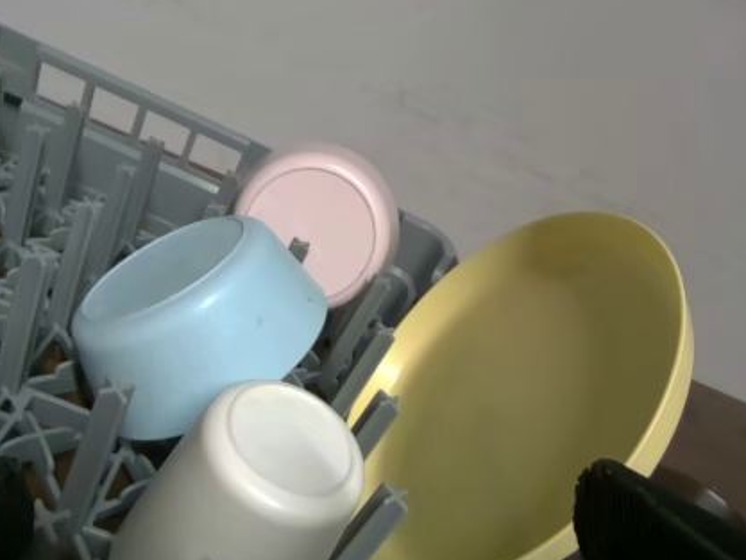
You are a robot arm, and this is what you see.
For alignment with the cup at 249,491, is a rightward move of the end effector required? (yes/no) No.
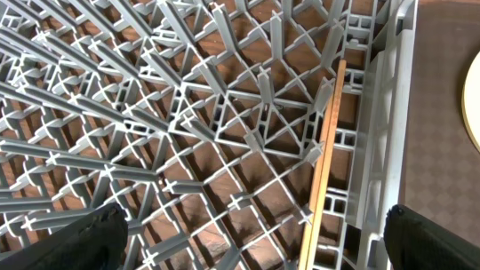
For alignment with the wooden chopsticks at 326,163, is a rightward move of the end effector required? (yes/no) Yes.
